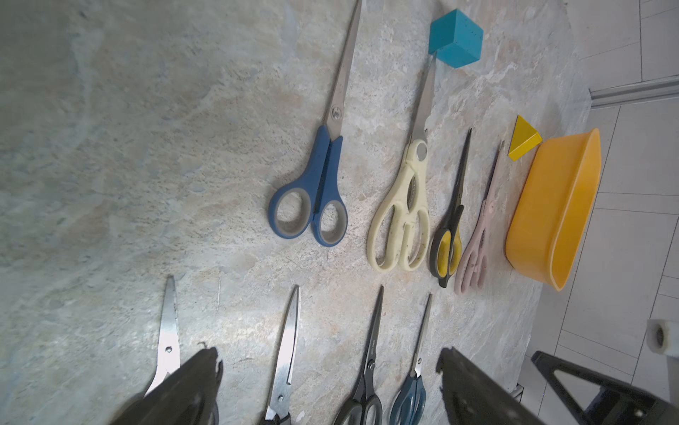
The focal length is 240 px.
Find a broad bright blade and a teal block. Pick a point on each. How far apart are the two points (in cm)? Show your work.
Broad bright blade: pixel (425, 103), depth ≈ 22.3 cm
Teal block: pixel (456, 36), depth ≈ 20.5 cm
Difference in the image plane ≈ 5.0 cm
Depth difference = 22.3 − 20.5 = 1.8 cm
Straight-line distance = √(difference in the image plane² + depth difference²) = √(5.0² + 1.8²) = 5.3 cm
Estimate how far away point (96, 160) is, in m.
0.109
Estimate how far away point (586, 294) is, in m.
0.572
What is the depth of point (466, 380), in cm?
7.3
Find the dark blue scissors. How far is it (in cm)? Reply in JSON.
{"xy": [314, 186], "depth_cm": 16.7}
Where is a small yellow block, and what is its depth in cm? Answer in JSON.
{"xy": [527, 137], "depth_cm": 34.6}
